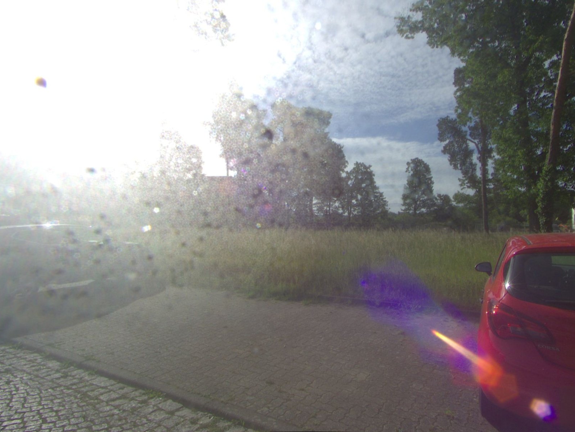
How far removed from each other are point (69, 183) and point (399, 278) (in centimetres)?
7907

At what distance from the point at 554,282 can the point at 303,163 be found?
56.1 meters

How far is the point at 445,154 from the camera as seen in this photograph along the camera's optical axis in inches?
1725

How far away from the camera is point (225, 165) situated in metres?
54.0

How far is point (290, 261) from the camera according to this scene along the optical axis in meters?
8.62

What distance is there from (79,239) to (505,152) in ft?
87.6

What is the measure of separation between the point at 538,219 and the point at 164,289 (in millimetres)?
25872

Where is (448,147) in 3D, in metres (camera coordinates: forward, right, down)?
(43.64, 20.32, -8.37)

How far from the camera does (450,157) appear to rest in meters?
43.3

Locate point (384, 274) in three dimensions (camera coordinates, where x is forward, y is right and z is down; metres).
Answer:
(7.72, 2.17, 1.26)

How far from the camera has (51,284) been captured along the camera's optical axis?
9638 mm

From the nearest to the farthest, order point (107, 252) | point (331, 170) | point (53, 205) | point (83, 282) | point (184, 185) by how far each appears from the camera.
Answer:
point (107, 252) < point (83, 282) < point (331, 170) < point (184, 185) < point (53, 205)

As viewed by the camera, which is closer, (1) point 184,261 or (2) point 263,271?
(2) point 263,271

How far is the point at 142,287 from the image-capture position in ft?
29.6

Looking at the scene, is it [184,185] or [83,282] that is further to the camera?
[184,185]

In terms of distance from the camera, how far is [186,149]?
7298cm

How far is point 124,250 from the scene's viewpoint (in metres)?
9.55

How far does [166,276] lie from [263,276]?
115 inches

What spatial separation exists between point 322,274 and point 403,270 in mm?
1813

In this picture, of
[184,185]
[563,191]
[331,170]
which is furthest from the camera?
[184,185]

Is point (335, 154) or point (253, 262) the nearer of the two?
point (253, 262)

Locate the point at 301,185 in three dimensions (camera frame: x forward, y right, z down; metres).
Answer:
(64.94, 2.59, -5.39)

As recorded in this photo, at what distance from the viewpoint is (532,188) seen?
24.1 metres
